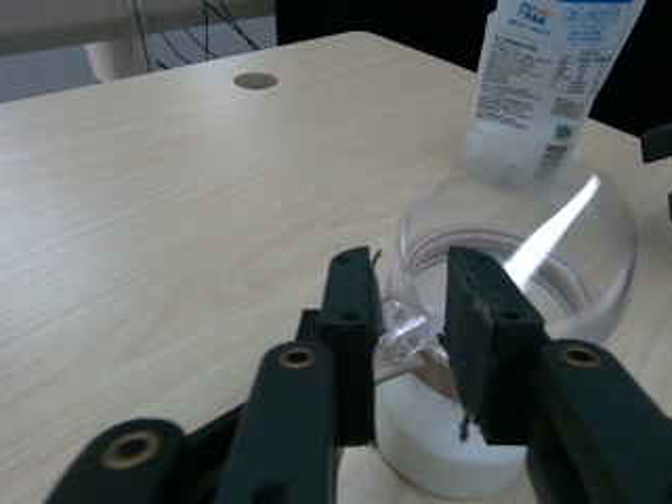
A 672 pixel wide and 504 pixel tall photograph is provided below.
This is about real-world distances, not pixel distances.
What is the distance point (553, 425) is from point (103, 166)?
0.39 metres

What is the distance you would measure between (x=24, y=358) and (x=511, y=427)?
252 millimetres

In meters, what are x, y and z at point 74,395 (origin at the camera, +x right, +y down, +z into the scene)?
(-0.125, 0.069, 0.228)

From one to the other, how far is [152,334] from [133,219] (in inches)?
4.25

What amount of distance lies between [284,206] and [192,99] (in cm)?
21.2

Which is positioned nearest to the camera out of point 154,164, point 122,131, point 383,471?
point 383,471

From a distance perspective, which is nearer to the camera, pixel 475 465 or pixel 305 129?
pixel 475 465

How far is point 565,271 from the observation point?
171 mm

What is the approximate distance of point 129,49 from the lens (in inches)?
60.04

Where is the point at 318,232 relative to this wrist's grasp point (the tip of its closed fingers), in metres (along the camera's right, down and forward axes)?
(-0.031, -0.022, 0.215)

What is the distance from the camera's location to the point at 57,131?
0.42m

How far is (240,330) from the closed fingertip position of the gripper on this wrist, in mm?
168

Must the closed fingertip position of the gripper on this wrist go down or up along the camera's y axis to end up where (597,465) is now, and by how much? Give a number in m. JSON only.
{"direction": "down", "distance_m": 0.018}

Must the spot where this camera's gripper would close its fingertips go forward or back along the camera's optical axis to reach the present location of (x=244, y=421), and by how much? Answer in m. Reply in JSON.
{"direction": "back", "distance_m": 0.053}

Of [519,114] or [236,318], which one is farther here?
[519,114]

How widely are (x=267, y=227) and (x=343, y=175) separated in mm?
93

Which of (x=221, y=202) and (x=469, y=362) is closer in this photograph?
(x=469, y=362)

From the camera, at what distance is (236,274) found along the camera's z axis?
0.962 feet

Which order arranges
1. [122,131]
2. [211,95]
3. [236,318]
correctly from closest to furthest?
[236,318] → [122,131] → [211,95]

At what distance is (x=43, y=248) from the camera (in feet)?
1.00

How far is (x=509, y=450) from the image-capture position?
17.0 cm

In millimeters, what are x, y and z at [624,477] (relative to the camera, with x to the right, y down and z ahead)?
(31, 25, 47)

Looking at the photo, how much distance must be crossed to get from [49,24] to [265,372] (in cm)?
152.6

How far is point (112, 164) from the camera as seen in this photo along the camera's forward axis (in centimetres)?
38.2

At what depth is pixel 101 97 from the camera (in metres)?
0.47

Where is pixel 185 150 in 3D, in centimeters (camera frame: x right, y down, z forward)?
(-12.9, -8.8, 40.5)

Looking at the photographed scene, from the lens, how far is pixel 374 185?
37.6 cm
